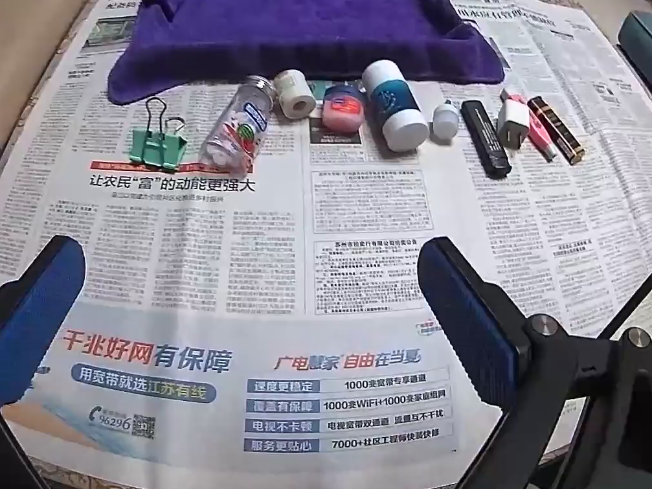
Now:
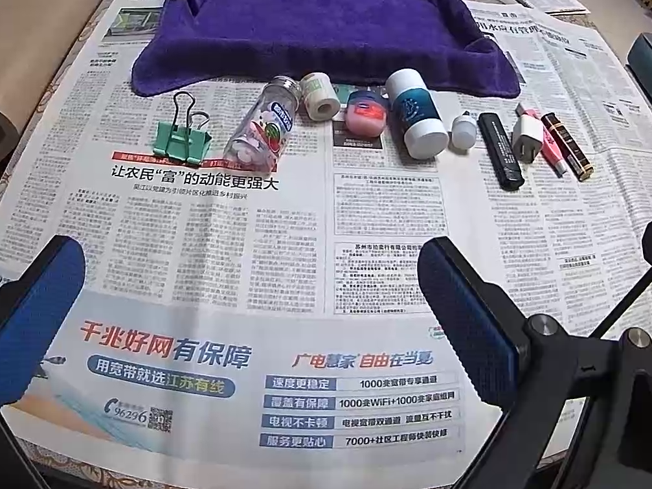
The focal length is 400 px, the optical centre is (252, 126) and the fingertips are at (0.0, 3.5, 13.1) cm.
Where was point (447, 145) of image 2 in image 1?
[428, 136]
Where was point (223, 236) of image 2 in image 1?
[200, 240]
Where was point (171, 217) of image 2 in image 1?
[148, 224]
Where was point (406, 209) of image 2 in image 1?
[388, 204]
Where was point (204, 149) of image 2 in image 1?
[179, 154]
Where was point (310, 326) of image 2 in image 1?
[291, 327]
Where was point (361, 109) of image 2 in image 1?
[337, 105]
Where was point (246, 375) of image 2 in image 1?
[227, 379]
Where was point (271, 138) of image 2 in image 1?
[245, 140]
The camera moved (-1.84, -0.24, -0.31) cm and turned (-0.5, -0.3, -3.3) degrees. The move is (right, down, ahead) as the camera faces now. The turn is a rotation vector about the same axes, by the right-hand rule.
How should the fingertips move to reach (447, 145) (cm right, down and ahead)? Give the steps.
In image 1: (428, 136)
Lens distortion: too large to triangulate
Depth by eye ~ 29.8 cm
Right of the camera ~ 15.9 cm
Down from the camera ~ 1.5 cm
From the fingertips = (right, down, depth) - fingertips = (15.9, 1.5, 29.8) - (0.0, 3.5, 13.1) = (15.9, -2.0, 16.7) cm
Between the fingers? no
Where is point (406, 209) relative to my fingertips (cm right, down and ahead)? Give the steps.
In image 1: (388, 204)
Lens distortion: too large to triangulate
Depth by eye ~ 27.9 cm
Right of the camera ~ 11.6 cm
Down from the camera ~ 6.2 cm
From the fingertips = (right, down, depth) - fingertips = (11.6, 6.2, 27.9) - (0.0, 3.5, 13.1) = (11.6, 2.7, 14.8) cm
Between the fingers? no
